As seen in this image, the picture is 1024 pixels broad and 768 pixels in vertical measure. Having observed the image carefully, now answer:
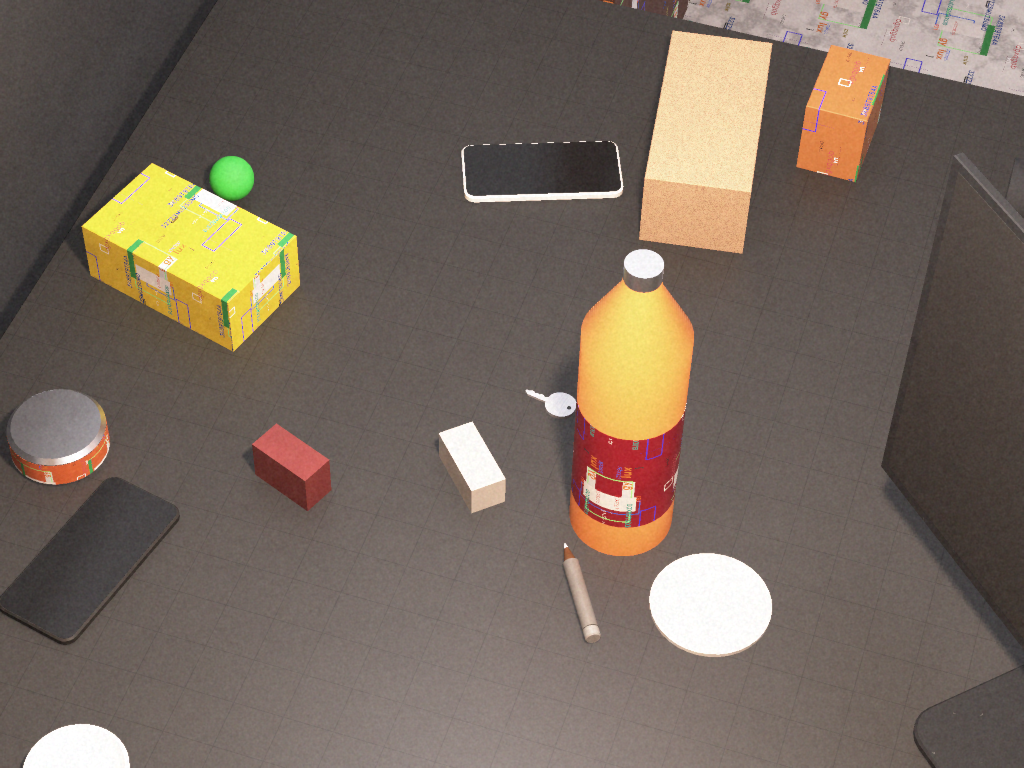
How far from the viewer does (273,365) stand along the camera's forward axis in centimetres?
201.2

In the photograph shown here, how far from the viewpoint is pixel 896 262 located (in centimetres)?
211.1

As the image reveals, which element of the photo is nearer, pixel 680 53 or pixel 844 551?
pixel 844 551

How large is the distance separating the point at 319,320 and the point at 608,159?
1.123ft

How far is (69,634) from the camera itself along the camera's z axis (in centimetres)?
181.0

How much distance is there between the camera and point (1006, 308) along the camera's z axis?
157.4 cm

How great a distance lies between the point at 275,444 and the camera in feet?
6.231

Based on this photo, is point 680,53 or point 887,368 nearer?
point 887,368

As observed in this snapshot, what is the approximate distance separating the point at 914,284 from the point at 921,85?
28.0 cm

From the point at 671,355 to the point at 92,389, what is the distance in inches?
22.49

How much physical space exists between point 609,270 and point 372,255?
0.224 metres

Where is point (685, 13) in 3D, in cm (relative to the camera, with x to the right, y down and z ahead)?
(27.2, -58.0, 349.5)

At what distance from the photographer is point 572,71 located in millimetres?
2277

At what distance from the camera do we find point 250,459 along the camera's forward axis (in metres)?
1.941

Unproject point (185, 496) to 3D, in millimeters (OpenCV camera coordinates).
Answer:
(-280, 96, 1914)

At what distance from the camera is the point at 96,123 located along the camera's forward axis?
2.270 meters

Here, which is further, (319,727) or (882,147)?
(882,147)
